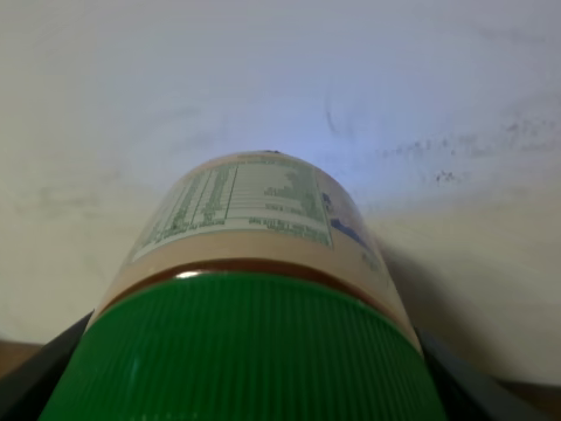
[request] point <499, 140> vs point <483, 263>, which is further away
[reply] Point <483, 263>.
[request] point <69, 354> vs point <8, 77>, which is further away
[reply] Point <8, 77>.
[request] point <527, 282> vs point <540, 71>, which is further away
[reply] Point <527, 282>.
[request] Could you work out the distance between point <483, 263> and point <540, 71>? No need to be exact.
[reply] 9 centimeters.
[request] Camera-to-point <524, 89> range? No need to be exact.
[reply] 15 centimeters.
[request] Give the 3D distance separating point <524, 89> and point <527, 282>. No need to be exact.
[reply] 9 centimeters.
